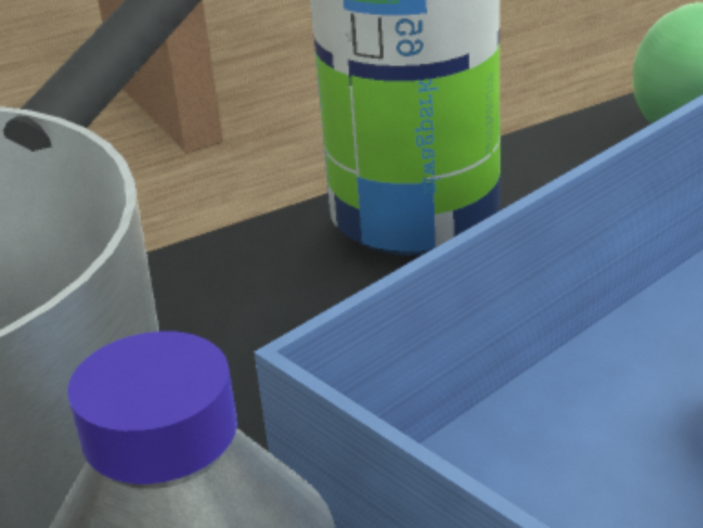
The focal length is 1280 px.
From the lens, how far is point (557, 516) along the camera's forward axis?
413mm

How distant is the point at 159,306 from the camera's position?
0.535m

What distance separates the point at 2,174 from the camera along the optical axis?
1.620 feet

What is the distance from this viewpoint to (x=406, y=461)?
34.0 centimetres

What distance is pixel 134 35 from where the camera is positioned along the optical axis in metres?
0.512

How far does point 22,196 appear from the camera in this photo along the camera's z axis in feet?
1.628
